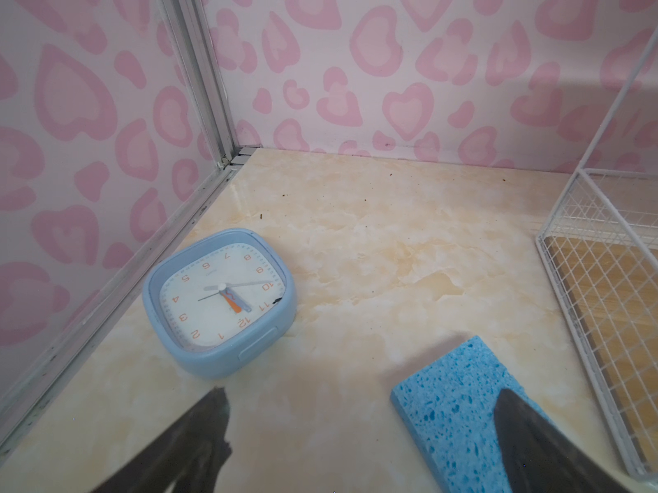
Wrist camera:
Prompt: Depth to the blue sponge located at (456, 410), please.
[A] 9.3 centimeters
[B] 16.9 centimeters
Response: B

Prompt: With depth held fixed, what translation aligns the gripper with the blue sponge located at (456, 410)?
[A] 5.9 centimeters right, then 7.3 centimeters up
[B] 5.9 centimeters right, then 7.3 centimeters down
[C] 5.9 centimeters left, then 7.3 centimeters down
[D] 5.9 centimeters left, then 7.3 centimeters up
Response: B

